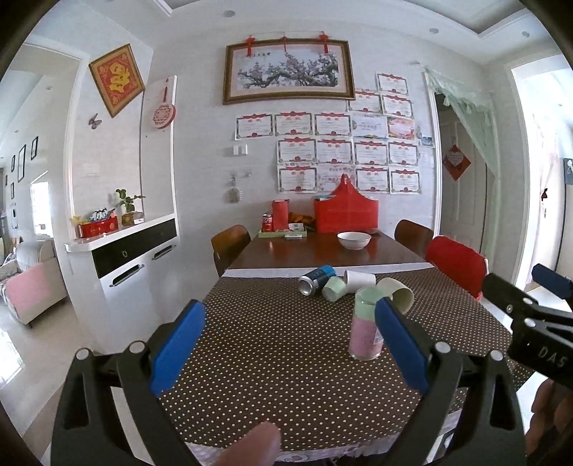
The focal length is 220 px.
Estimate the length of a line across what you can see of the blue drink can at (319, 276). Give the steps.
Physical size ≈ 12.4 cm
Opposite edges: (300, 291), (332, 267)
Size in the image = √((332 - 300)² + (291 - 267)²) = 40 px
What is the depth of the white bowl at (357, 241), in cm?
110.0
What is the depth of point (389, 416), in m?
0.230
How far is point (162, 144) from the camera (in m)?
1.476
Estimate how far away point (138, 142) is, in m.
1.458
